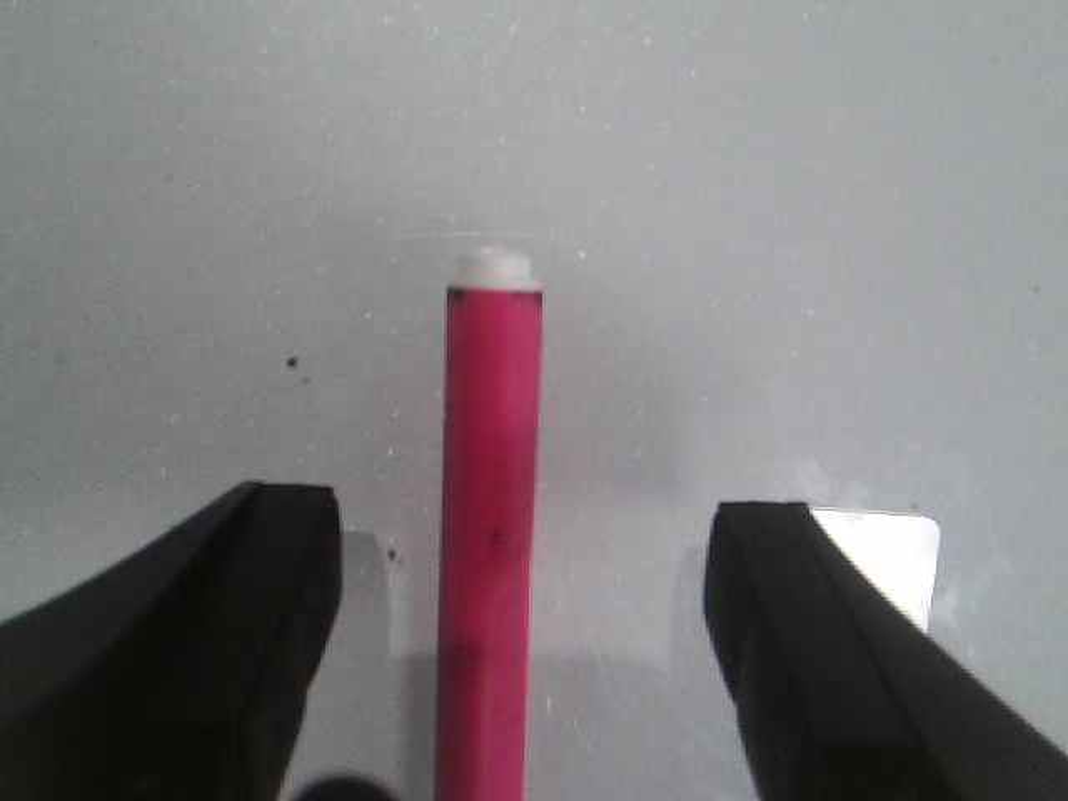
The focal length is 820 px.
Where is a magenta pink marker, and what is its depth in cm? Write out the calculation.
Pixel: (494, 296)
Opposite edges: (443, 523), (531, 525)
Size in the image = √((531 - 443)² + (525 - 523)²) = 88 px
Physical size ≈ 1.5 cm
Distance = focal length × physical size / size in the image = 820 × 1.5 / 88 = 14.0 cm
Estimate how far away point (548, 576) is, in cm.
14.9
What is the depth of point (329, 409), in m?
0.14
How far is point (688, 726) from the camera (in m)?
0.15
